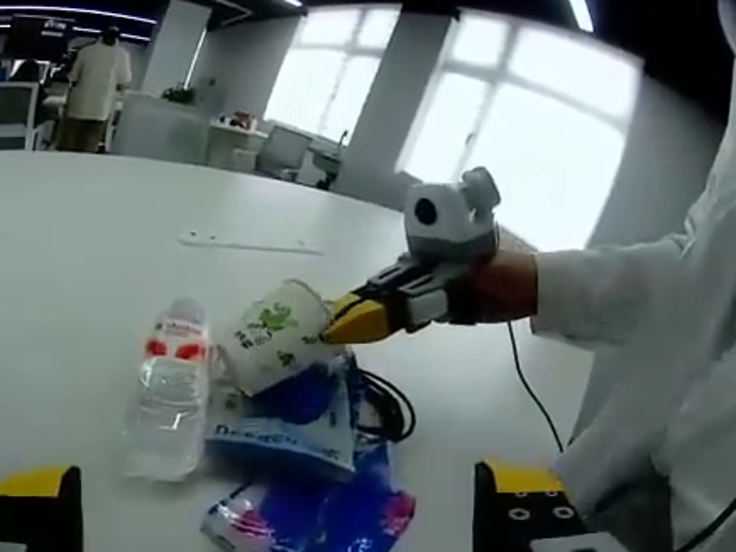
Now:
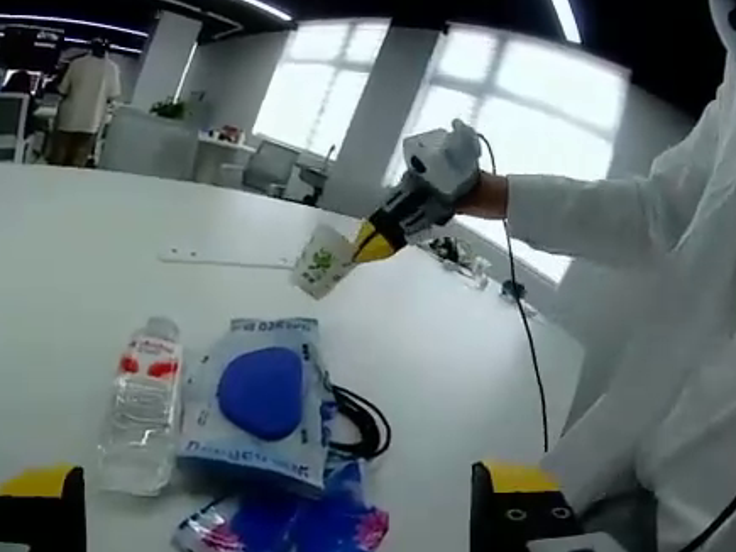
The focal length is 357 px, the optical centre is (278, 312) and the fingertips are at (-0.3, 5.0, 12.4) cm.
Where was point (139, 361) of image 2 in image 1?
[167, 344]
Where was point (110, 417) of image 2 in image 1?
[137, 402]
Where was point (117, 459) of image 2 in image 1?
[144, 444]
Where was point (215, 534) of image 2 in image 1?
[245, 519]
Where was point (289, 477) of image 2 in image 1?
[320, 459]
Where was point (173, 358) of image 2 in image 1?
[201, 339]
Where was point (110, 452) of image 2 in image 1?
[137, 438]
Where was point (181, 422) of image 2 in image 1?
[210, 405]
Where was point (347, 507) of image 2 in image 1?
[375, 490]
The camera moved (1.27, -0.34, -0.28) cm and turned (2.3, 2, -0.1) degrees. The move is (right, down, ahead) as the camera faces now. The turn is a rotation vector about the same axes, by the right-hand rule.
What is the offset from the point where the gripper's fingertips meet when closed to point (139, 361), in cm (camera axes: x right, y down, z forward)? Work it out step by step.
Match in image 1: (167, 344)
Lens distortion: too large to triangulate
Depth ~ 24.4 cm
Right of the camera ~ -10.1 cm
Down from the camera ~ 3.5 cm
Offset = (right, down, depth) - fingertips = (-10.1, 3.5, 24.4) - (-0.3, 5.0, 12.4) = (-9.8, -1.5, 12.0) cm
Between the fingers? no
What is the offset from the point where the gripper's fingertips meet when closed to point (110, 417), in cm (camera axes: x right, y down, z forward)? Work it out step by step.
Match in image 1: (137, 402)
Lens distortion: too large to triangulate
Depth ~ 20.7 cm
Right of the camera ~ -10.9 cm
Down from the camera ~ 6.8 cm
Offset = (right, down, depth) - fingertips = (-10.9, 6.8, 20.7) - (-0.3, 5.0, 12.4) = (-10.6, 1.8, 8.3) cm
Between the fingers? no
